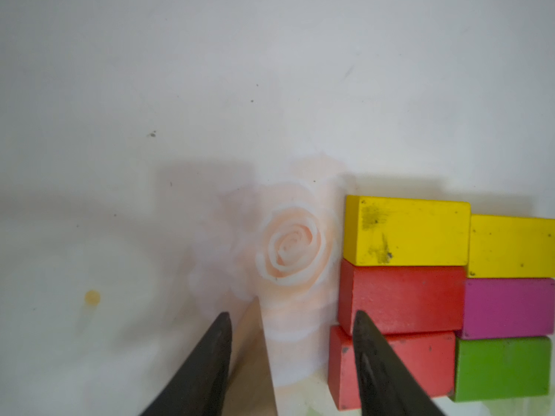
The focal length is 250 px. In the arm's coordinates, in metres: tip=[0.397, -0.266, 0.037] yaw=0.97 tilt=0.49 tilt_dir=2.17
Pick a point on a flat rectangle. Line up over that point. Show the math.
Flat rectangle: at (447, 298)
Going straight down, the gripper lands at: (284, 295)
Gap right in the picture ≈ 0.079 m
Gap up in the picture ≈ -0.003 m
Picture right, in the arm's axes = (cos(yaw), sin(yaw)) = (cos(0.97), sin(0.97)) = (0.565, 0.825)
Picture up, in the arm's axes = (-sin(yaw), cos(yaw)) = (-0.825, 0.565)
Move = gap right × picture right + gap up × picture up = 0.079 × (0.565, 0.825) + (-0.003) × (-0.825, 0.565) = (0.047, 0.063) m
New position = tip + move = (0.397, -0.266) + (0.047, 0.063) = (0.444, -0.203) m
Length of the move = √(0.047² + 0.063²) = 0.079 m
Lined up already (within 0.02 m)? 0.079 ≥ 0.02, so no
